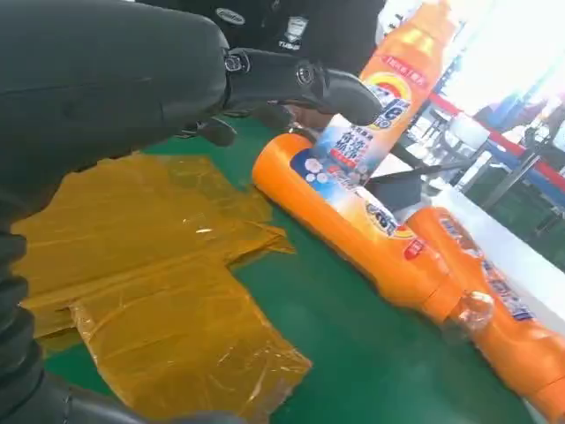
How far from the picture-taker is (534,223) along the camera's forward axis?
5.773ft

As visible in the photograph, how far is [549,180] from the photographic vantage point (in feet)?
5.383

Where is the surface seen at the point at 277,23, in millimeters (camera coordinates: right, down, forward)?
(-10, -391, 785)

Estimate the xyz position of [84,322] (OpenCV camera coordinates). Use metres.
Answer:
(-0.117, 0.066, 0.226)

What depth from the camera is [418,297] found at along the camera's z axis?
37.3 centimetres

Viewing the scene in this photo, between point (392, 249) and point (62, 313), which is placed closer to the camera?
point (62, 313)

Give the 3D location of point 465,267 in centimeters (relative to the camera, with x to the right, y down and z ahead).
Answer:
(21.2, 6.4, 43.0)

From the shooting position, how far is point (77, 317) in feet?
0.744

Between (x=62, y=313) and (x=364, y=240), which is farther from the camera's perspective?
(x=364, y=240)

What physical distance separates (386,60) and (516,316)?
31.1 centimetres

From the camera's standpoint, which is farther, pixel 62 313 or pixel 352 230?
pixel 352 230

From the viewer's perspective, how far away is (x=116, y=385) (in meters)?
0.207

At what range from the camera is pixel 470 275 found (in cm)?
42.3

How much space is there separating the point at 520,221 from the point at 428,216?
5.341 feet

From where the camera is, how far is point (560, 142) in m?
2.548

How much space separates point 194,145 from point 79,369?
31.6 cm

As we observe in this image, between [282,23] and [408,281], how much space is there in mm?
631

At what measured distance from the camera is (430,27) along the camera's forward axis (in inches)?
15.74

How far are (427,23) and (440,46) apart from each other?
0.091 ft

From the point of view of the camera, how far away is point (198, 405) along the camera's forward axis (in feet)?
0.722

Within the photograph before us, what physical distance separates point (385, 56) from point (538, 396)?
1.263 feet
